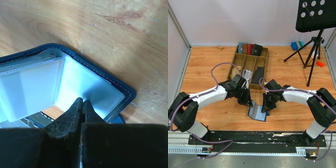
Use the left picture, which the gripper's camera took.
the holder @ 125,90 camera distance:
11.5 cm
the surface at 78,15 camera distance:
9.9 cm
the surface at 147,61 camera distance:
9.3 cm
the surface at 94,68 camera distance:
11.8 cm
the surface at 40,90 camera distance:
14.2 cm
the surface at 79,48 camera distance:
11.9 cm
